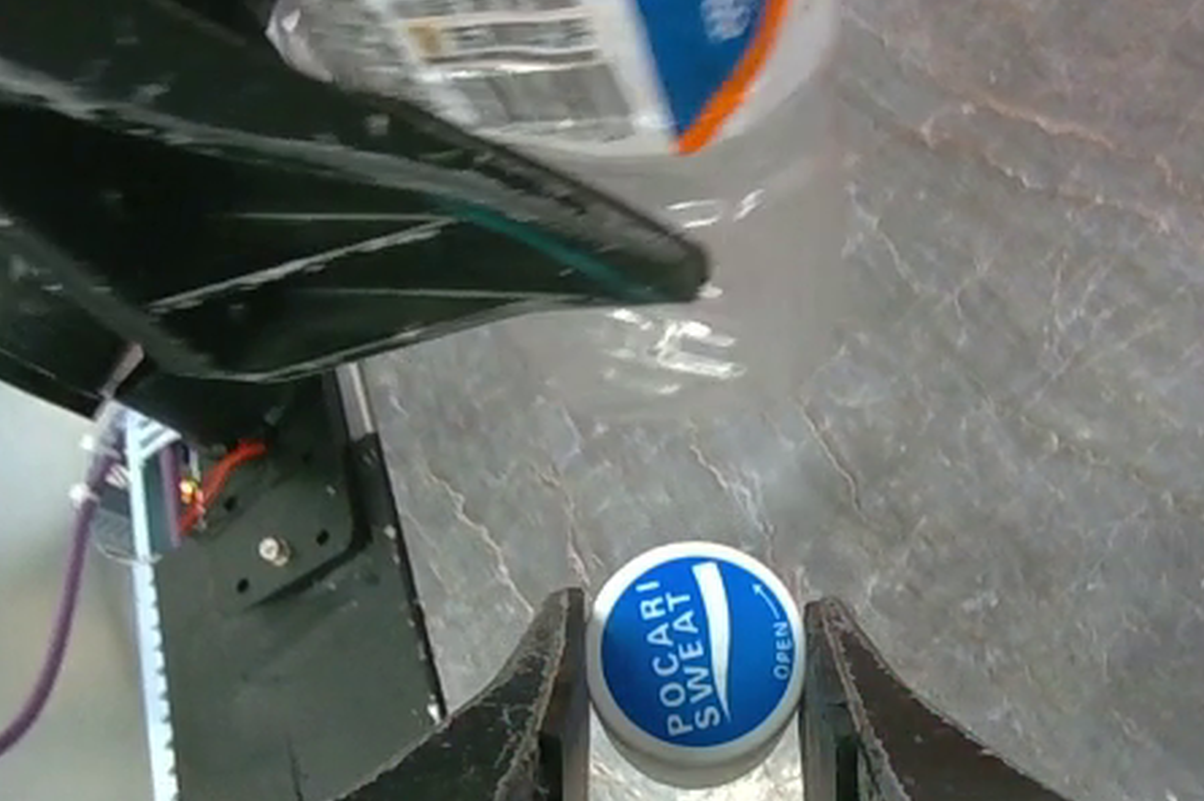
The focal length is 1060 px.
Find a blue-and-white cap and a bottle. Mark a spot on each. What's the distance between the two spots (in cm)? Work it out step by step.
Blue-and-white cap: pixel (696, 653), depth ≈ 13.4 cm
Bottle: pixel (618, 6), depth ≈ 11.7 cm
Gap across the image ≈ 7.5 cm
Depth gap = 13.4 − 11.7 = 1.7 cm
Straight-line distance = √(gap across the image² + depth gap²) = √(7.5² + 1.7²) = 7.7 cm
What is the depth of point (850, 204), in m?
0.378
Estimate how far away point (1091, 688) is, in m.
0.288
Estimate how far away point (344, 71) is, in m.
0.134
